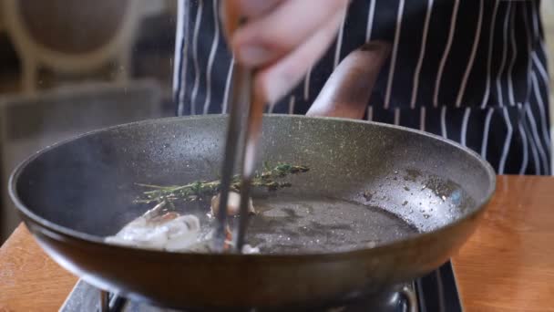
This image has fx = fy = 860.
length of the pan rim (centimetres) = 28
distance from camera to the pan rim (centimetres) = 46
